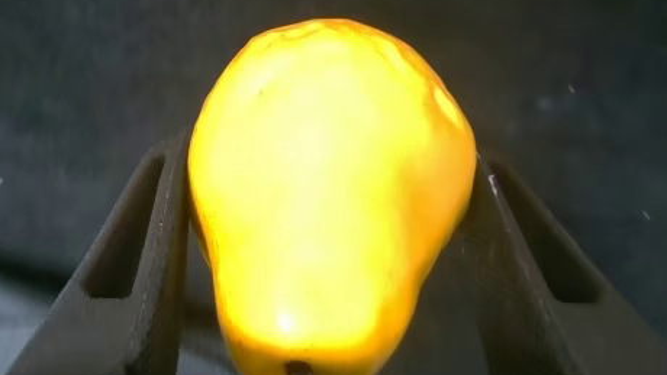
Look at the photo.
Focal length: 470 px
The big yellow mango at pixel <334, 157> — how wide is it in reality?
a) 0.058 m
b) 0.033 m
a
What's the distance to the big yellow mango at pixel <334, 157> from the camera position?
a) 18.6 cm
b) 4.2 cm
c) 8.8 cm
c
